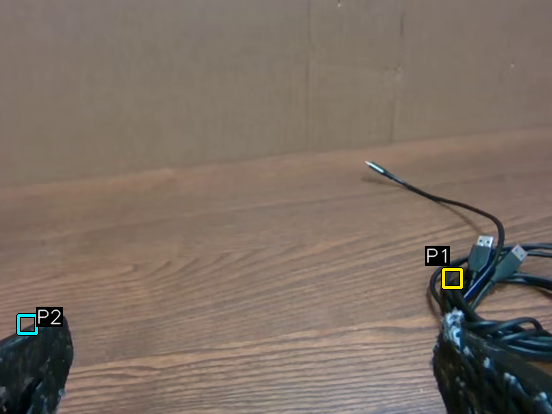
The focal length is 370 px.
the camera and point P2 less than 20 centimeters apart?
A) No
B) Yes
A)
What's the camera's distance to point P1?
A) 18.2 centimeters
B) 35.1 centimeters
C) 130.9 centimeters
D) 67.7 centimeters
B)
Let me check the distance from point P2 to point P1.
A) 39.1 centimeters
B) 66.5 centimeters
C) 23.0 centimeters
A)
